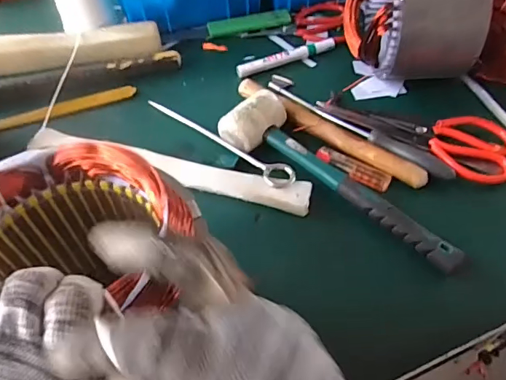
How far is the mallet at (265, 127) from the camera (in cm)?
47.4
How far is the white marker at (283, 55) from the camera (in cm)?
60.6
